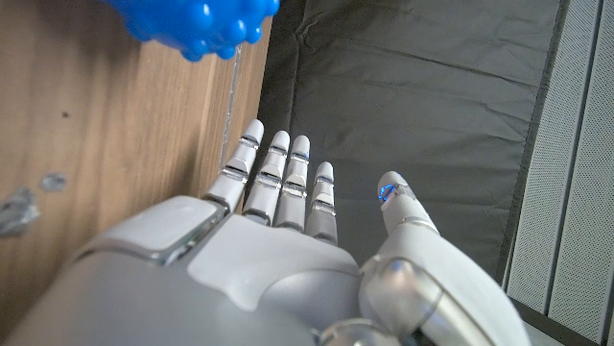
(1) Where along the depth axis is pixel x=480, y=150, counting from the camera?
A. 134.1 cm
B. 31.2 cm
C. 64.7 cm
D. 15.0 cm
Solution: C
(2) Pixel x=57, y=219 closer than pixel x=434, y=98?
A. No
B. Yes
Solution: B
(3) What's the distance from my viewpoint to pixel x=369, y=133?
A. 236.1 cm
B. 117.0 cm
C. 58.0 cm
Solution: C
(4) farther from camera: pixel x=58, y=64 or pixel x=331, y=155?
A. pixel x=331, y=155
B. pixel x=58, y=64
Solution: A
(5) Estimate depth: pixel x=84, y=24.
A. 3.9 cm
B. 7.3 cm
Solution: B
